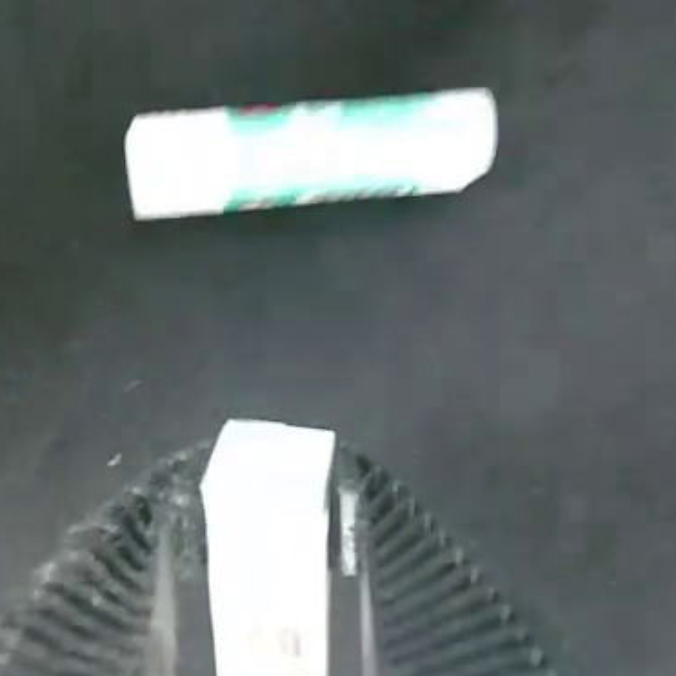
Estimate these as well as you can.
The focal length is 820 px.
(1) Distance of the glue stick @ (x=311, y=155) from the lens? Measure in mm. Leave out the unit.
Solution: 201
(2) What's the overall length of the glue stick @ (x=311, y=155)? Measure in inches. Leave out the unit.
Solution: 3.7
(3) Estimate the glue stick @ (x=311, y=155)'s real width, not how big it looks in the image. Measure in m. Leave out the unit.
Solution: 0.025
